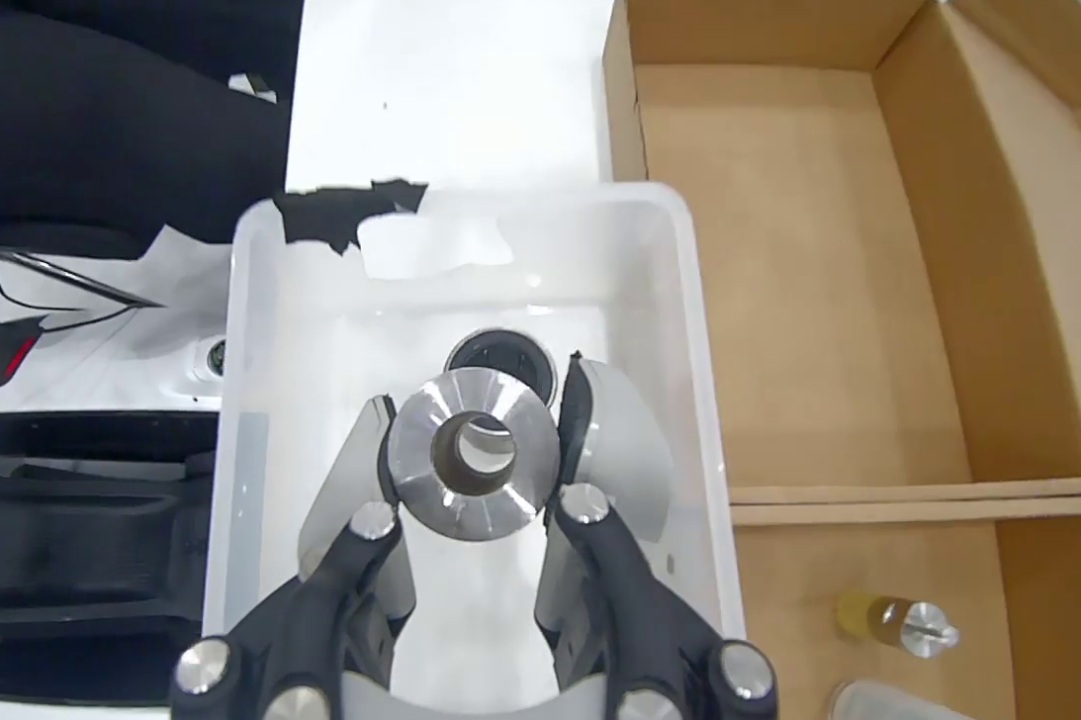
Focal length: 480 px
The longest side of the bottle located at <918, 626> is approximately 0.055m.
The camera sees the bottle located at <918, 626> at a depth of 0.201m.
